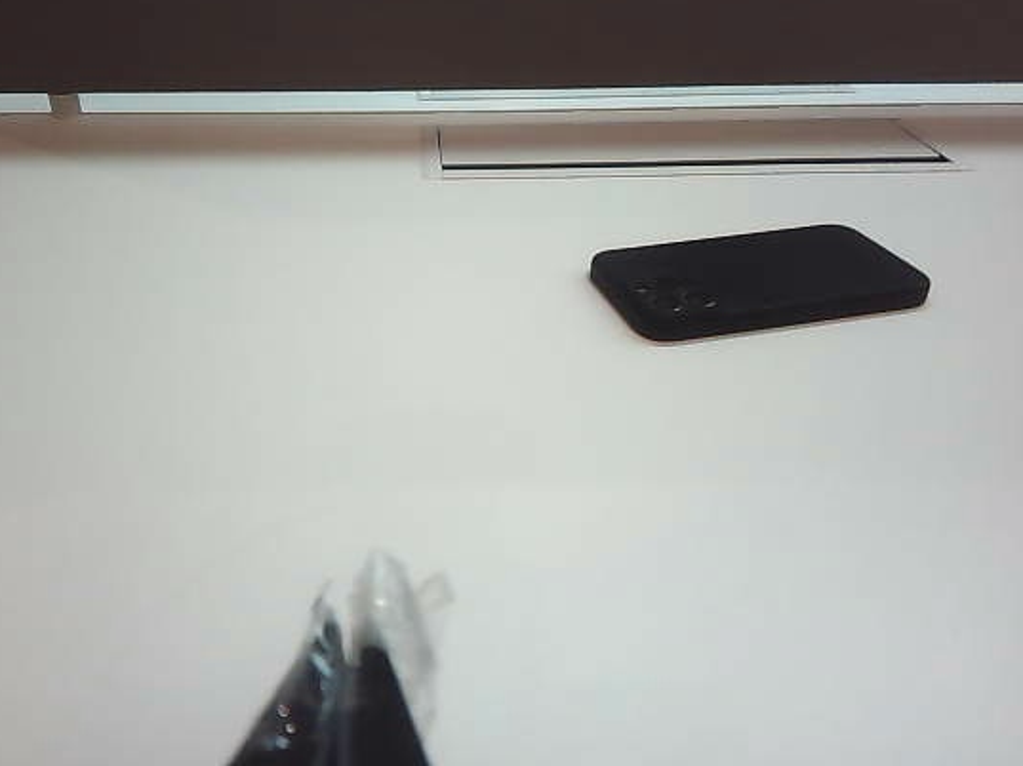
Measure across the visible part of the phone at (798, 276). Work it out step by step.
Physical size: about 16.8 cm
Edge pixels: (609, 299), (908, 263)
Size in the image = sqrt((908 - 609)^2 + (299 - 263)^2) = 301 px
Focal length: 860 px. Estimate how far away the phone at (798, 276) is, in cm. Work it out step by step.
Distance = focal length * physical size / size in the image = 860 * 16.8 / 301 = 48.0 cm
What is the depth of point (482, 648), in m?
0.272
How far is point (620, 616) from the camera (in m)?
0.283
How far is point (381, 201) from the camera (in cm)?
57.8
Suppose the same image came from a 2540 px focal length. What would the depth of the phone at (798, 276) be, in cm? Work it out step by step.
Distance = focal length * physical size / size in the image = 2540 * 16.8 / 301 = 141.8 cm
